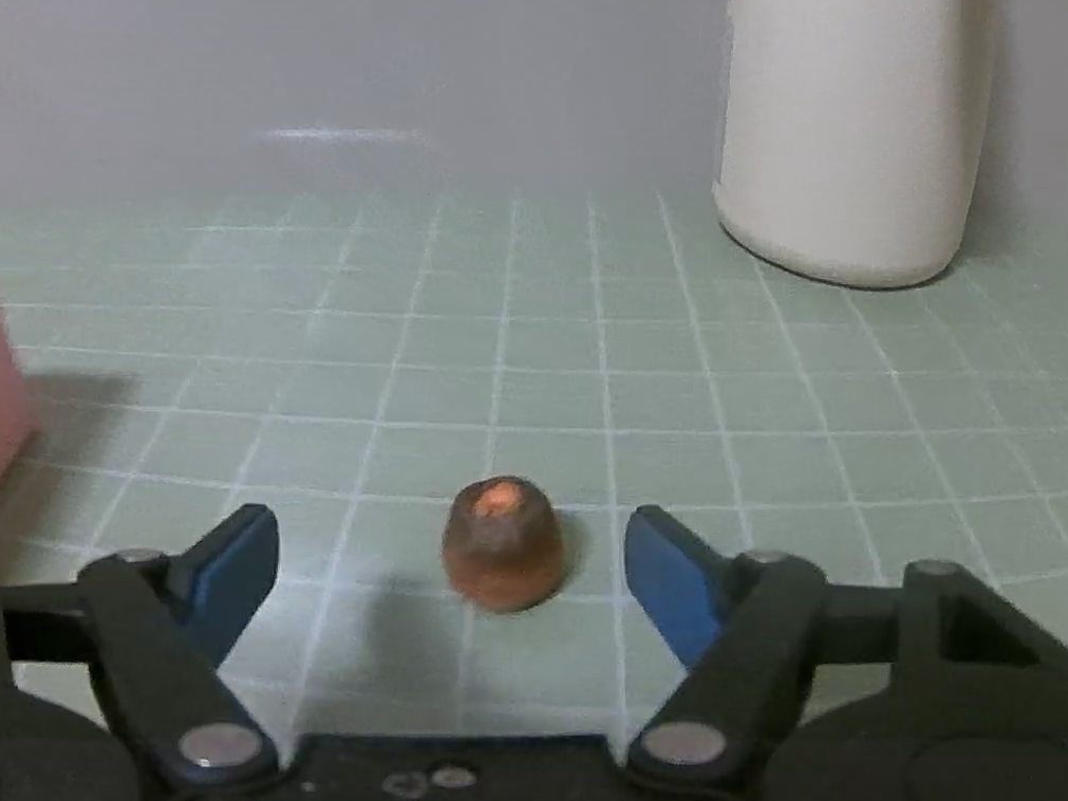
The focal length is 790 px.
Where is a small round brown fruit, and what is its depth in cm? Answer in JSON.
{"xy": [506, 562], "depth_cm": 18.1}
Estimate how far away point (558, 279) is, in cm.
33.4
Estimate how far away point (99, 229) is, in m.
0.402
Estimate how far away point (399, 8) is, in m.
0.412
